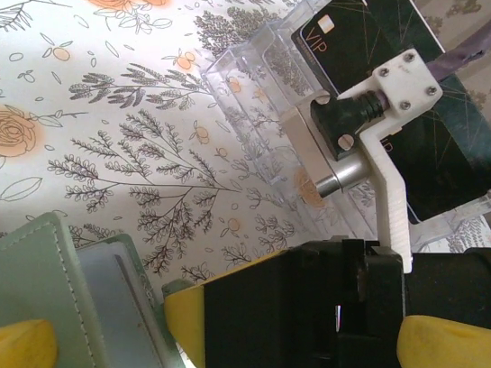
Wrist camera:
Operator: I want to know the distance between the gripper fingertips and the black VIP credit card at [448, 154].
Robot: 23.3 cm.
